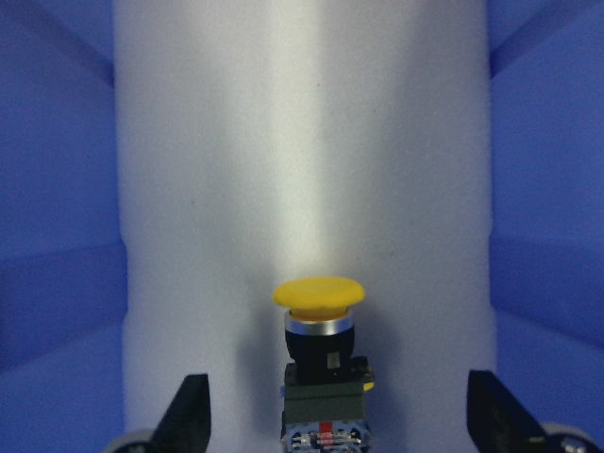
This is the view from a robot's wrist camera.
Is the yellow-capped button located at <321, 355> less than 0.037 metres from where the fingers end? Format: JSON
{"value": true}
